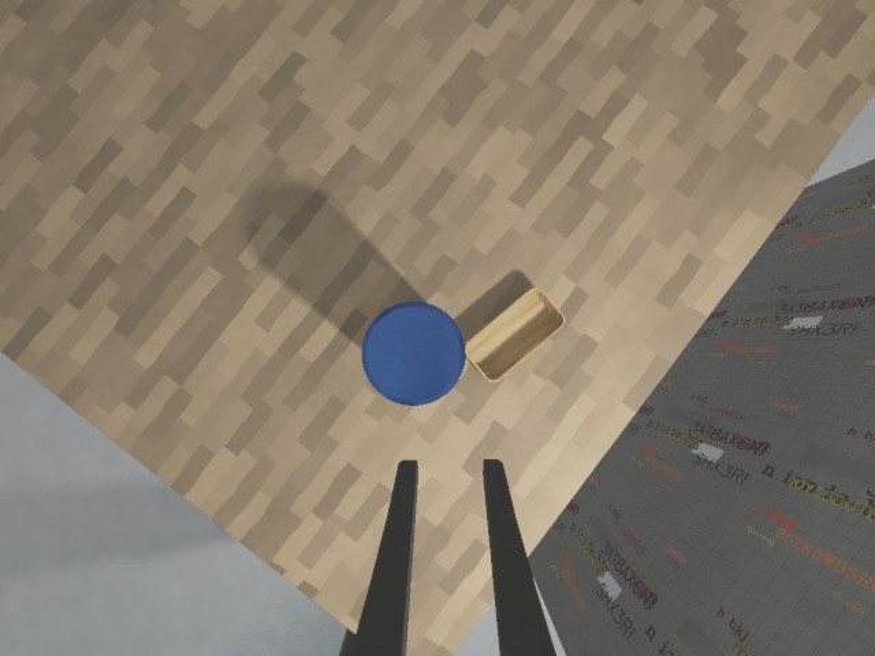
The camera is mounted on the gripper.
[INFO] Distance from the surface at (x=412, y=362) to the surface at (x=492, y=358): 13.1 centimetres
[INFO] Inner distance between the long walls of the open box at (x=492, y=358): 4.4 centimetres
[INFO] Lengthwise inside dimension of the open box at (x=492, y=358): 9.2 centimetres
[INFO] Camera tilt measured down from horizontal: 88 degrees
